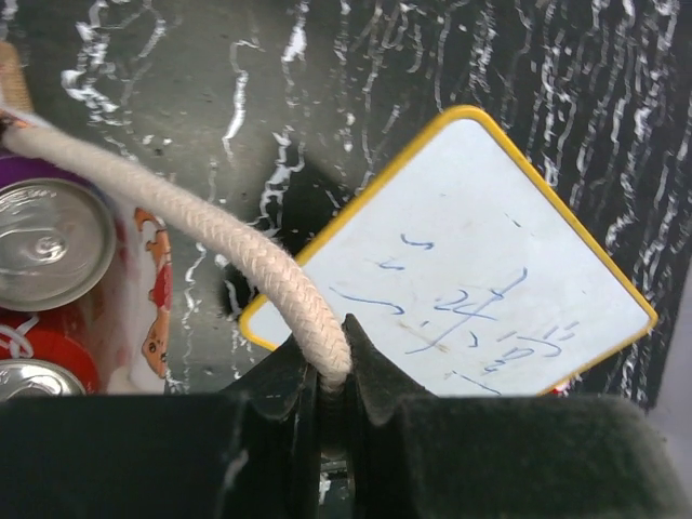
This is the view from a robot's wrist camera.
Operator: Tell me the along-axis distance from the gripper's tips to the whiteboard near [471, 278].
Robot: I'd say 3.9 in.
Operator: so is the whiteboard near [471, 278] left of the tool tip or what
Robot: no
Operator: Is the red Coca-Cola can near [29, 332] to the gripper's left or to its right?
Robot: The red Coca-Cola can near [29, 332]? left.
